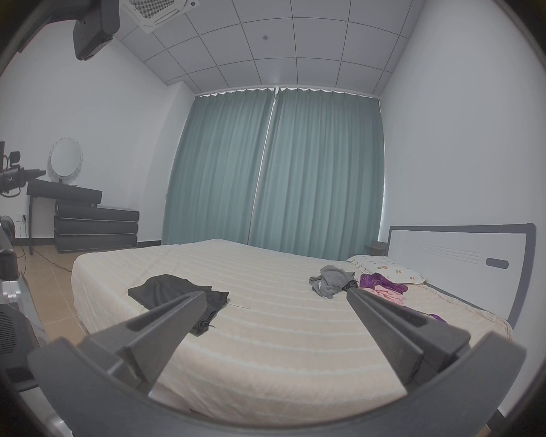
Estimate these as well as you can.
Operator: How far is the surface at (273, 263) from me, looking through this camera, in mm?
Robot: 1158 mm
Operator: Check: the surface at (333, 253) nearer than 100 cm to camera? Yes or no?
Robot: no
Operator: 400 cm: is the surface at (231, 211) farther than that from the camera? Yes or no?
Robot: no
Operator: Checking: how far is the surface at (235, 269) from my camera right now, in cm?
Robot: 88.6 cm
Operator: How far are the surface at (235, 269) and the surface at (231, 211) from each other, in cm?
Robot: 134.0 cm
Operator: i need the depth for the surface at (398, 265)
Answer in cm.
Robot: 101.9 cm
